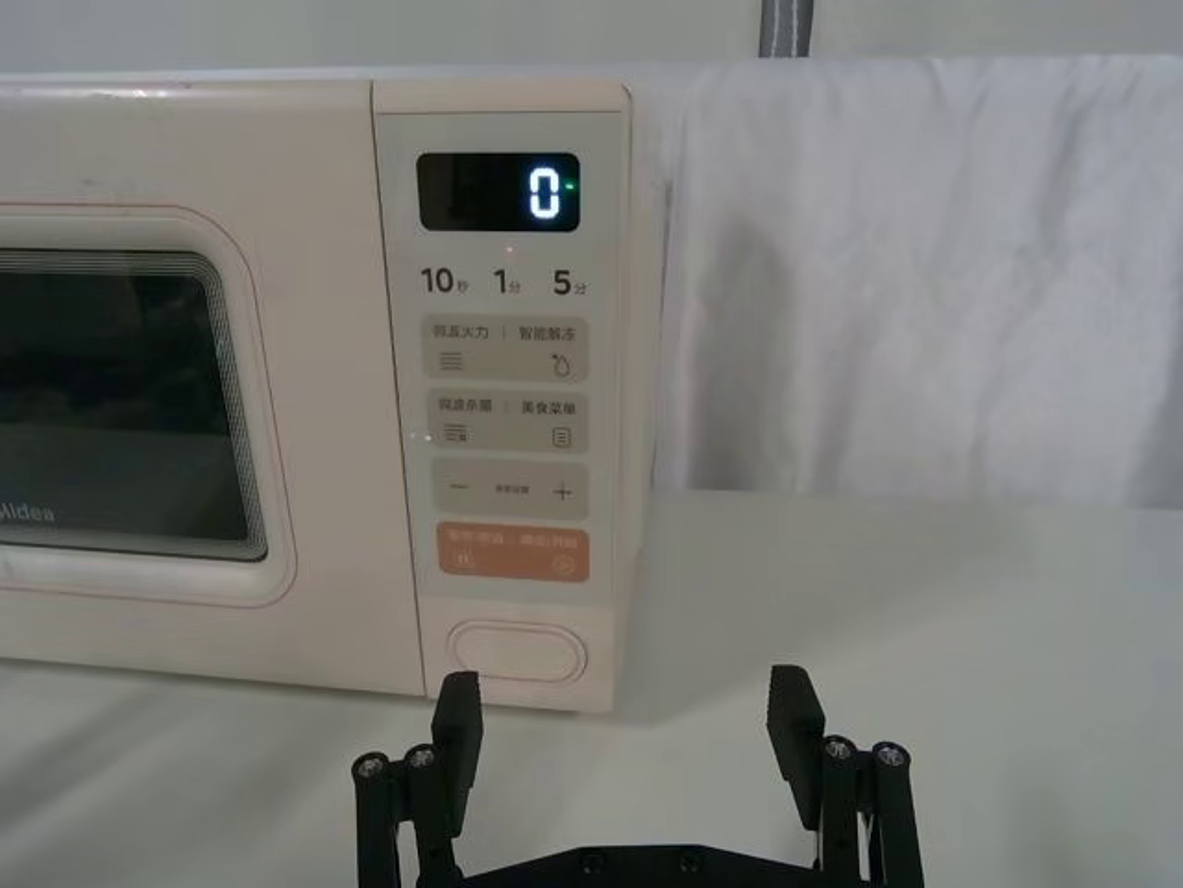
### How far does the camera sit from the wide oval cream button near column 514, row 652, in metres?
Somewhere near 0.297 m.

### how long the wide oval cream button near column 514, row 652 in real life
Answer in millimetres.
Looks like 56 mm.

